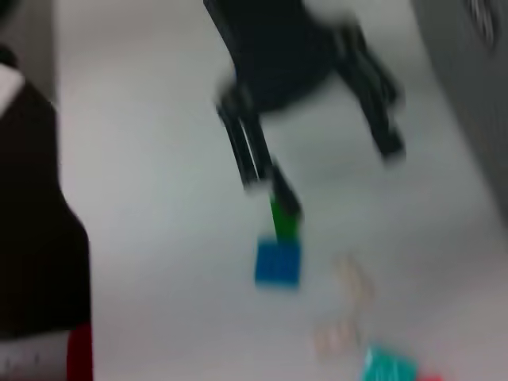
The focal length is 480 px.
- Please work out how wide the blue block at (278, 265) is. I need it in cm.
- 3.0cm
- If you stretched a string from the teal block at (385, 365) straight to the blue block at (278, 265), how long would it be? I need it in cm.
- 9.4cm
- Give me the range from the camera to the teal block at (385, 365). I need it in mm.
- 305mm
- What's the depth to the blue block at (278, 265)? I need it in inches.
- 13.3in
